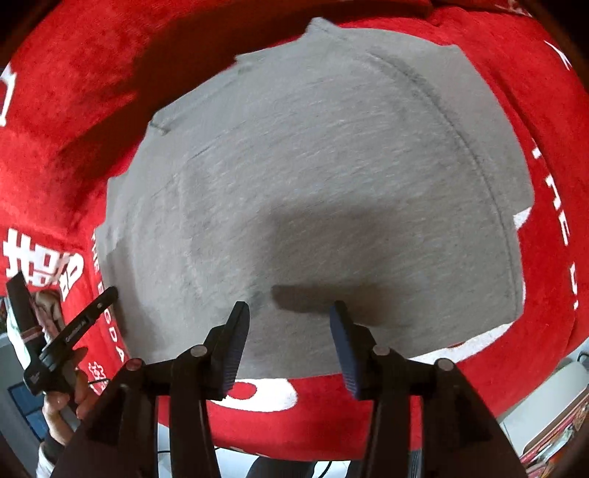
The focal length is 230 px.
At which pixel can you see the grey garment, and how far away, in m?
(313, 191), 0.148 m

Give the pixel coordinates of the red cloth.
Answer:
[66,74]

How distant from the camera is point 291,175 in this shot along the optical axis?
153mm

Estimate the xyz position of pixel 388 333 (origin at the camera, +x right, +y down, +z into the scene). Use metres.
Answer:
(0.066, 0.056, 0.130)

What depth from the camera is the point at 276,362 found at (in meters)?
0.163

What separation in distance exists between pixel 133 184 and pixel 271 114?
19.1 centimetres

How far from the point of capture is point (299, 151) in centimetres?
15.1

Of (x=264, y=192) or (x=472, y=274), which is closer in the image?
(x=472, y=274)

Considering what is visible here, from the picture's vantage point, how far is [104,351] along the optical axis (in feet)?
0.970

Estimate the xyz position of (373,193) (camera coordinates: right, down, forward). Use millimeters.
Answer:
(55, -34, 134)

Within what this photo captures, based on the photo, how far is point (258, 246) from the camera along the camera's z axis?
16.3 centimetres

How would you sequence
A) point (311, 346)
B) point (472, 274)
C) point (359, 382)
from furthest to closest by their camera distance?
point (311, 346), point (472, 274), point (359, 382)

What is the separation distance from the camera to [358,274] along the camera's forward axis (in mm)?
139

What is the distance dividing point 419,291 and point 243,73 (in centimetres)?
23.0

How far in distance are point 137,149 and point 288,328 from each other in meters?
0.277

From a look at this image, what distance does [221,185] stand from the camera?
0.174m

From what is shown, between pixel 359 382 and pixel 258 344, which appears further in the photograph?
pixel 258 344

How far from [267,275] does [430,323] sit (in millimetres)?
118

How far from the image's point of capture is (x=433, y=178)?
120 millimetres
